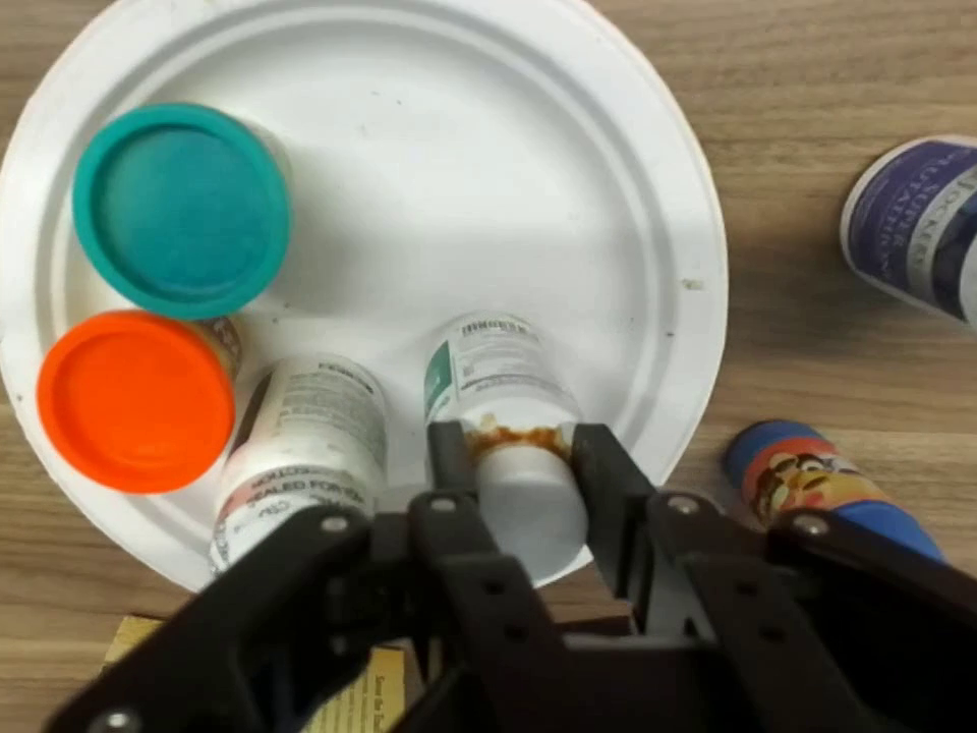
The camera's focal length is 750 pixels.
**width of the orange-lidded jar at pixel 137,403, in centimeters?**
The orange-lidded jar at pixel 137,403 has a width of 5.1 cm.

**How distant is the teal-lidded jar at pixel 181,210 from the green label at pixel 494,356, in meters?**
The direct distance between the green label at pixel 494,356 and the teal-lidded jar at pixel 181,210 works out to 0.089 m.

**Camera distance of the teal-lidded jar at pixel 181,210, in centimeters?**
The teal-lidded jar at pixel 181,210 lies at roughly 17.7 cm from the camera.

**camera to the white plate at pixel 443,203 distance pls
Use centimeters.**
The estimated depth of the white plate at pixel 443,203 from the camera is 22.4 cm.

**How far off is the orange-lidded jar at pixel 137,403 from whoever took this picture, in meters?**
The camera is separated from the orange-lidded jar at pixel 137,403 by 0.196 m.

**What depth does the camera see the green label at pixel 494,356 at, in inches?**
The green label at pixel 494,356 is at a depth of 8.0 in.

